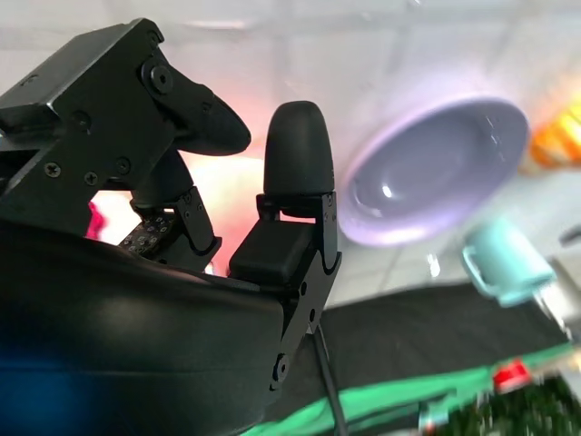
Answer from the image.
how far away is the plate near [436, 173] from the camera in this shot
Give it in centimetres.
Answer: Roughly 38.7 centimetres.
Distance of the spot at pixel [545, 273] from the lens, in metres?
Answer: Roughly 0.451 metres.
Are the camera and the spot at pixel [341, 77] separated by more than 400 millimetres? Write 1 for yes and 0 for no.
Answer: 0
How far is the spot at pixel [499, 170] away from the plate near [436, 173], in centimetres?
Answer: Roughly 6.3 centimetres.
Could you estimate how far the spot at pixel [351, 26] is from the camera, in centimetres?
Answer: Roughly 23.4 centimetres.
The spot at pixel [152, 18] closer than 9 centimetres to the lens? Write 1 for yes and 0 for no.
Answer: 0
